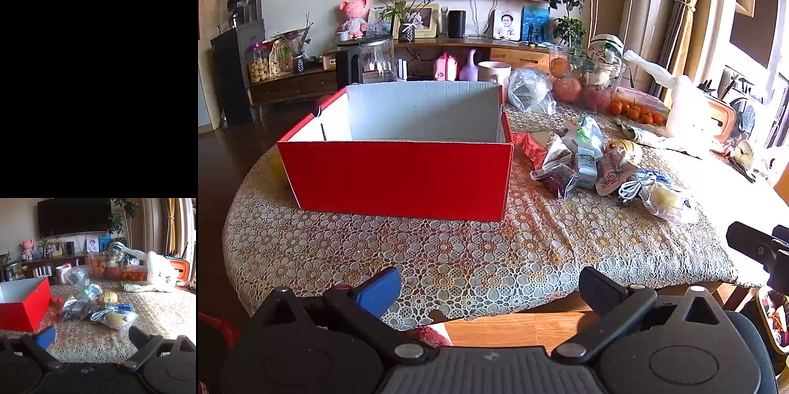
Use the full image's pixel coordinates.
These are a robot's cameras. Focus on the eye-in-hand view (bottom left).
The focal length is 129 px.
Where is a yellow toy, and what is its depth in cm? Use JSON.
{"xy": [109, 297], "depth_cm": 45.8}
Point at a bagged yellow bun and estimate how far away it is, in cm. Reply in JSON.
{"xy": [119, 319], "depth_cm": 33.3}
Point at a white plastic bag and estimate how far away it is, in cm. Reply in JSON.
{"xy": [159, 272], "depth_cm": 55.8}
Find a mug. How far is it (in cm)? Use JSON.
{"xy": [62, 274], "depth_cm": 67.8}
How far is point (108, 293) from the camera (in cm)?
46.9
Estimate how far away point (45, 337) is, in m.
0.103
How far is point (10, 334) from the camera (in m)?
0.345
